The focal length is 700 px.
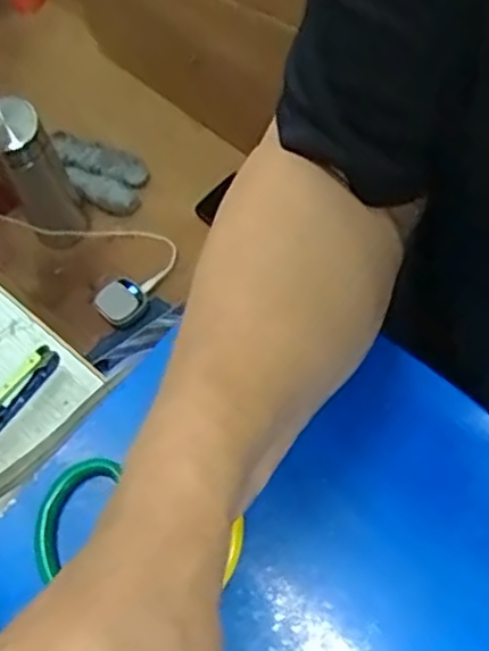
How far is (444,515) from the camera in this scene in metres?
0.389

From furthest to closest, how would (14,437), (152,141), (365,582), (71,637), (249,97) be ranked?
1. (152,141)
2. (249,97)
3. (14,437)
4. (365,582)
5. (71,637)

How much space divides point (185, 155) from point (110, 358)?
32.4 cm

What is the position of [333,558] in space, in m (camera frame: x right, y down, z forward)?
(0.050, 0.130, 0.374)

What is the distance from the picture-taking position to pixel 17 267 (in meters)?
0.940

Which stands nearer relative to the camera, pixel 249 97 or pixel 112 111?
pixel 249 97

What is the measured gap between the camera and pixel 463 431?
402mm

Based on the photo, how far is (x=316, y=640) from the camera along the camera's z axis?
36.0 centimetres

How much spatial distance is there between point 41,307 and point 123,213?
173mm

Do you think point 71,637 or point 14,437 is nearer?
point 71,637

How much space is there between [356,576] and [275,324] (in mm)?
177

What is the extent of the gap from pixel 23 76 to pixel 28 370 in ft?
2.414

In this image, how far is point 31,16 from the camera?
3.446ft

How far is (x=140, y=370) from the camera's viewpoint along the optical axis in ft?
1.367

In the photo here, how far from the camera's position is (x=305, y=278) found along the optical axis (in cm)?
29.7

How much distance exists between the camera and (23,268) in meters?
0.946

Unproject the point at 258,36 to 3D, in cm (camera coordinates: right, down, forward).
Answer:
(1.6, -30.1, 78.6)

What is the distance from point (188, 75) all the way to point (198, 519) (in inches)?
24.36

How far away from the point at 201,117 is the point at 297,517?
0.516 meters

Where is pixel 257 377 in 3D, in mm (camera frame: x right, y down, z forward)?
(5, 20, 261)

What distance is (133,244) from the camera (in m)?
0.971

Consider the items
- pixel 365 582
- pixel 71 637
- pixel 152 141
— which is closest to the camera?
pixel 71 637
